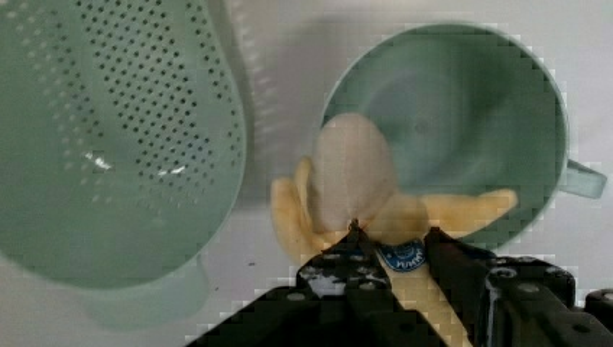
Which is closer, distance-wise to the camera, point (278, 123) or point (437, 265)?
point (437, 265)

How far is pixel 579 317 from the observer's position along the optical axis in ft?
0.306

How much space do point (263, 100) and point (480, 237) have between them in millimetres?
167

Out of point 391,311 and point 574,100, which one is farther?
point 574,100

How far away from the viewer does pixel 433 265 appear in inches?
5.84

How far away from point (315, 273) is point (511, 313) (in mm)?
51

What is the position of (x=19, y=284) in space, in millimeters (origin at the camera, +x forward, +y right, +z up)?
(289, -190, -75)

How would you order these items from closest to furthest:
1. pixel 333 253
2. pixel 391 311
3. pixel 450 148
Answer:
pixel 391 311 → pixel 333 253 → pixel 450 148

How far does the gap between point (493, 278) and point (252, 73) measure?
22.3 centimetres

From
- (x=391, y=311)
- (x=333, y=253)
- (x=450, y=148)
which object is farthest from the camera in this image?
(x=450, y=148)

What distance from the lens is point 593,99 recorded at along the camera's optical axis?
12.00 inches

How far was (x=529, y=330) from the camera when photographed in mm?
102

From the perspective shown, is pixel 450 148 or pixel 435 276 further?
pixel 450 148

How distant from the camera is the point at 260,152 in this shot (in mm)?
304

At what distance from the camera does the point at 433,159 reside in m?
0.282

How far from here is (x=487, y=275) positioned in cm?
12.7

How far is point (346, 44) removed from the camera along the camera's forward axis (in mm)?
309

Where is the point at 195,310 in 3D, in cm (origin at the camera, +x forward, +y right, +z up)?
(29.3, -7.7, -9.3)

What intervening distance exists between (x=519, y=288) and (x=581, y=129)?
0.767 ft

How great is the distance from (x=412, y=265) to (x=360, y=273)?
3.4 centimetres

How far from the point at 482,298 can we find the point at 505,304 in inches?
0.41

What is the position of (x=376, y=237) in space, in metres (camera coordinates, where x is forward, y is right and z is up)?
(0.165, 0.023, -0.026)

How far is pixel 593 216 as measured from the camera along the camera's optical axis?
0.991ft
